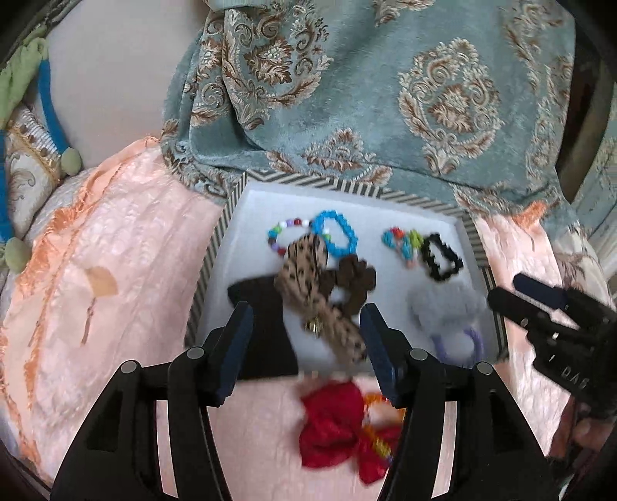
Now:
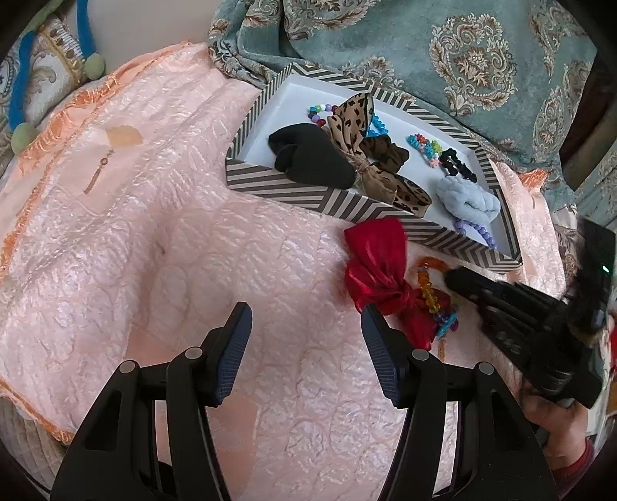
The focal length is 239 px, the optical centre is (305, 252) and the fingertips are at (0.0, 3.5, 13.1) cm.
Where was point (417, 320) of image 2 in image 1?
[371, 461]
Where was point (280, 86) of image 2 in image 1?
[238, 203]
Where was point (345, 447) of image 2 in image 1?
out of view
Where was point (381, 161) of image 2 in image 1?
[346, 295]
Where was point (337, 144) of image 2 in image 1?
[292, 297]
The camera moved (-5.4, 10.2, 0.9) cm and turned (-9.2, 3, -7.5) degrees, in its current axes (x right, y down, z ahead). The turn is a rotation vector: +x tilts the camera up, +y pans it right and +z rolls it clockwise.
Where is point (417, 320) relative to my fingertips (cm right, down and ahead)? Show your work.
Same point in image 1: (371, 461)
Lens distortion: noticeable, but triangulation still works here
Without the rotation = (371, 461) rotated by (9.2, -3, 7.5) degrees = (329, 405)
Parallax in x = 329 − 417 = -88 px
Pixels from centre = 329 − 305 = 24 px
Depth = (focal length × move right − pixels from centre × move ahead) / parallax = (239 × (-5.4) − 24 × 0.9) / (-88) = (-1290.6 − 21.6) / (-88) = -1312.2 / (-88) = 14.9 cm
Right of the camera ≈ 7.8 cm
Down from the camera ≈ 4.8 cm
From the fingertips = (right, down, depth) − fingertips = (7.8, 4.8, 14.9) − (0.0, 3.5, 13.1) = (7.8, 1.3, 1.8) cm
If I closed now, would that point be between the fingertips? no
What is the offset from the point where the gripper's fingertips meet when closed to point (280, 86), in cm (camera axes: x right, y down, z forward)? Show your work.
Same point in image 1: (238, 203)
Lens distortion: too large to triangulate
Depth ≈ 24.4 cm
Right of the camera ≈ -3.1 cm
Down from the camera ≈ -20.7 cm
From the fingertips = (right, down, depth) − fingertips = (-3.1, -20.7, 24.4) − (0.0, 3.5, 13.1) = (-3.1, -24.2, 11.3) cm
If I closed now, would that point be between the fingertips? no
